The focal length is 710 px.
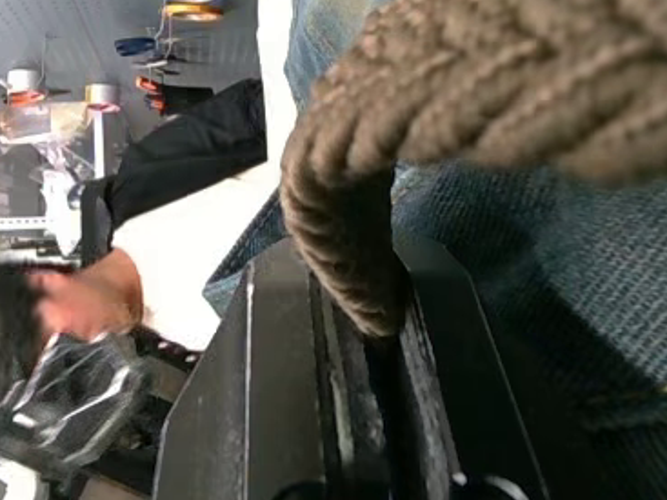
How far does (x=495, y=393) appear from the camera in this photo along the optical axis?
64mm

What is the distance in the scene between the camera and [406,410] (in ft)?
0.22

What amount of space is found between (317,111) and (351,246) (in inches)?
0.50

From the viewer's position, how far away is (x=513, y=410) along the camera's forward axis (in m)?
0.06

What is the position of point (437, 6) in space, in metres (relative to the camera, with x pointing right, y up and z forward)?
(0.009, 0.021, 0.059)

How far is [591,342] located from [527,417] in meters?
0.03

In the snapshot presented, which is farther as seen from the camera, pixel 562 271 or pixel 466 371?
pixel 562 271

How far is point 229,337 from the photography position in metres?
0.07

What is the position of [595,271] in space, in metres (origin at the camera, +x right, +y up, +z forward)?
(0.032, -0.002, 0.087)

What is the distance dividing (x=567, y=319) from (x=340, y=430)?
4.0 centimetres

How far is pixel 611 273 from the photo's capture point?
8.5 cm

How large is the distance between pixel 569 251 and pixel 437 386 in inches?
1.39

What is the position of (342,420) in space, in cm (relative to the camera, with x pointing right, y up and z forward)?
(0.1, -1.5, 6.4)

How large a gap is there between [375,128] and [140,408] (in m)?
0.16

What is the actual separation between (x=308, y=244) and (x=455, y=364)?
0.056 ft

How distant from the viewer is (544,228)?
91 millimetres

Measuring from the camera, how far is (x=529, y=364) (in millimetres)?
68

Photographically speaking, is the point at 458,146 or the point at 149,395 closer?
the point at 458,146

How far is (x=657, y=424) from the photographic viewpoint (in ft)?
0.26

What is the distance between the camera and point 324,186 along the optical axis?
0.06 m

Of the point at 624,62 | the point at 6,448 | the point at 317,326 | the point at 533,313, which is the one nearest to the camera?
the point at 624,62

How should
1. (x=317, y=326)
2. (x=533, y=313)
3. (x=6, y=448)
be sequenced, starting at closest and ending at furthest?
1. (x=317, y=326)
2. (x=533, y=313)
3. (x=6, y=448)

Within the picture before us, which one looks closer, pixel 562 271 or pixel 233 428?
pixel 233 428
